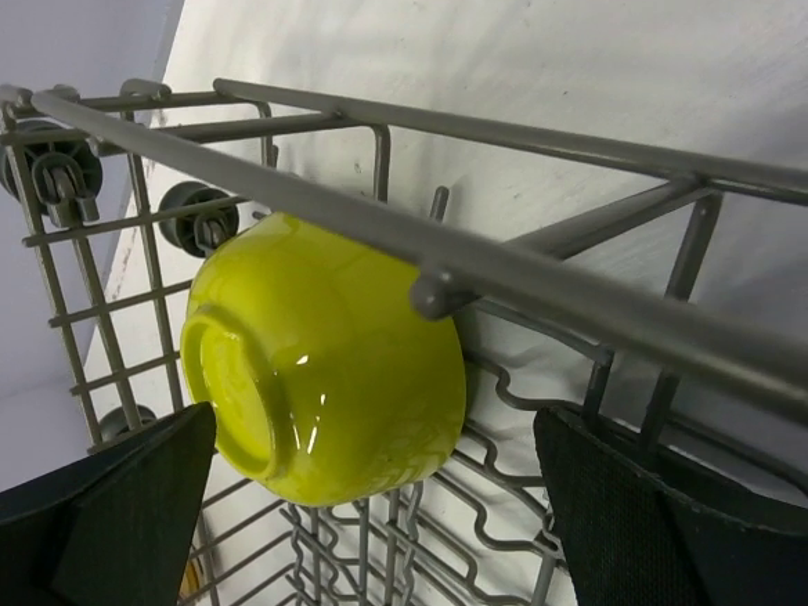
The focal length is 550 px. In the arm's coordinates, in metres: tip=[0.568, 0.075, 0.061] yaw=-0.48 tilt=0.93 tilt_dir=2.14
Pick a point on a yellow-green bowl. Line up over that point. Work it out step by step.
Yellow-green bowl: pixel (324, 365)
Going straight down, the gripper lands at: (371, 396)
Offset right in the picture ≈ -0.006 m
Offset up in the picture ≈ 0.011 m
Picture right, in the arm's axes = (cos(yaw), sin(yaw)) = (cos(-0.48), sin(-0.48)) = (0.887, -0.462)
Picture up, in the arm's axes = (-sin(yaw), cos(yaw)) = (0.462, 0.887)
Move = offset right × picture right + offset up × picture up = -0.006 × (0.887, -0.462) + 0.011 × (0.462, 0.887) = (0.000, 0.013) m
Goal = tip + move = (0.568, 0.075) + (0.000, 0.013) = (0.568, 0.088) m
Length of the move = √(0.000² + 0.013²) = 0.013 m
Lined up before the move (within 0.02 m)? 0.013 < 0.02, so yes
